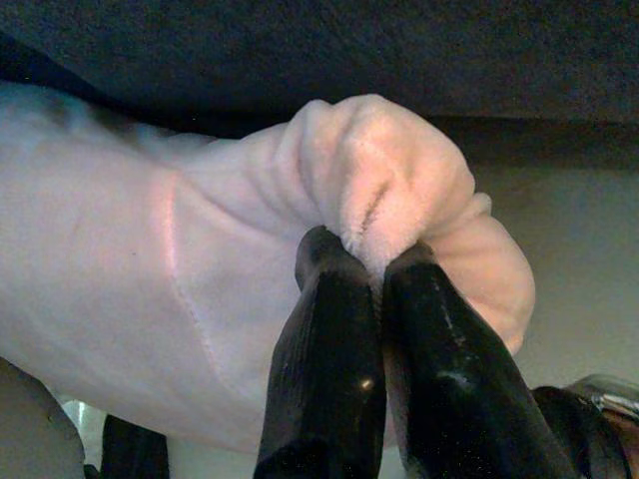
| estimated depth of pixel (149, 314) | 13.9 cm. |
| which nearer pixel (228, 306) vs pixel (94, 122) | Pixel (228, 306). |
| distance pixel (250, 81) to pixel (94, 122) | 8.6 cm. |
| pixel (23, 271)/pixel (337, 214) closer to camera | Pixel (337, 214). |
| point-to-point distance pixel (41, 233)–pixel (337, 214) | 12.7 cm. |
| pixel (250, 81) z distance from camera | 14.4 cm. |
